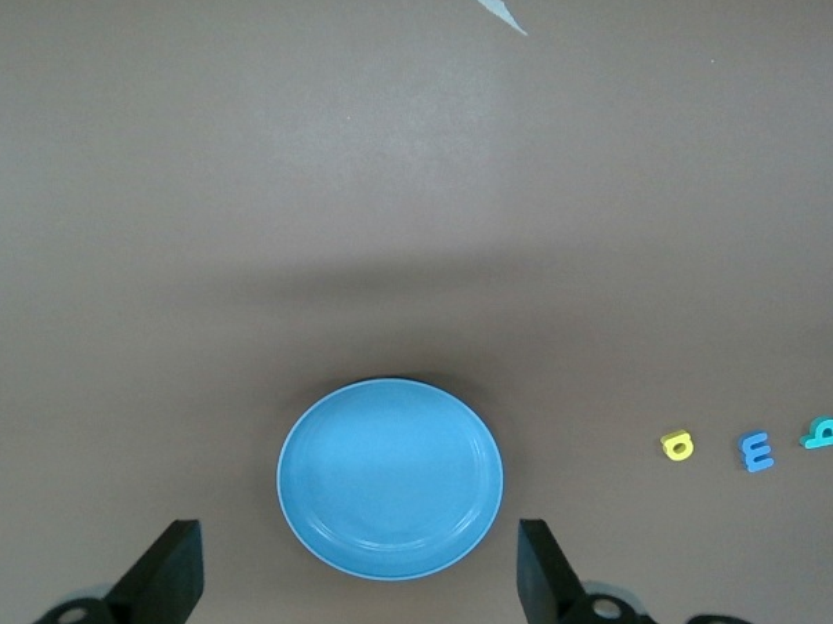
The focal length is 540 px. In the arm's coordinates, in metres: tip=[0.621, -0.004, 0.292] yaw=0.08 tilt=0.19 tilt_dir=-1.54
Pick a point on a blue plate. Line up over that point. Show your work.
Blue plate: at (391, 478)
Spot straight below the gripper: (385, 304)
Offset right in the picture ≈ 0.002 m
Offset up in the picture ≈ -0.160 m
Picture right, in the arm's axes = (cos(yaw), sin(yaw)) = (cos(0.08), sin(0.08)) = (0.997, 0.080)
Picture up, in the arm's axes = (-sin(yaw), cos(yaw)) = (-0.080, 0.997)
Move = offset right · picture right + offset up · picture up = 0.002 · (0.997, 0.080) + (-0.160) · (-0.080, 0.997) = (0.015, -0.159) m
Target = tip + move = (0.621, -0.004) + (0.015, -0.159) = (0.636, -0.163) m
Distance to move = √(0.015² + (-0.159)²) = 0.160 m
Lined up before the move (within 0.02 m)? 0.160 ≥ 0.02, so no
